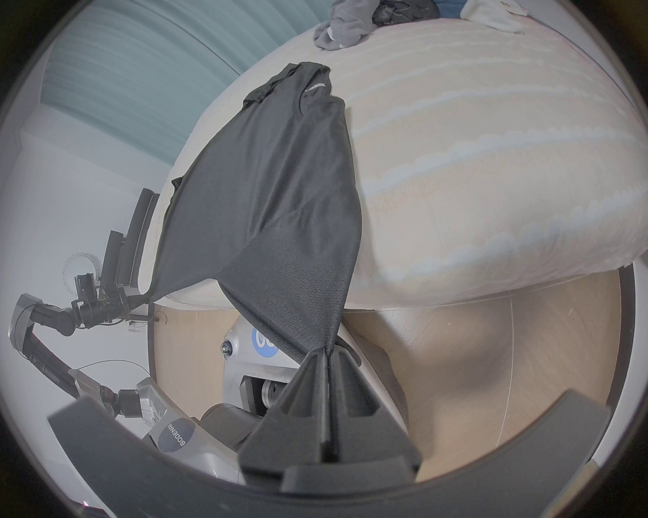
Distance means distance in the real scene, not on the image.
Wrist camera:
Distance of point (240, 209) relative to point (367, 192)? 6.6 inches.
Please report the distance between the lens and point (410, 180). 4.7 inches.
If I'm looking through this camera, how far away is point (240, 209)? 8.5 inches.
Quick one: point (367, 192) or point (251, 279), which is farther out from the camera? Point (251, 279).
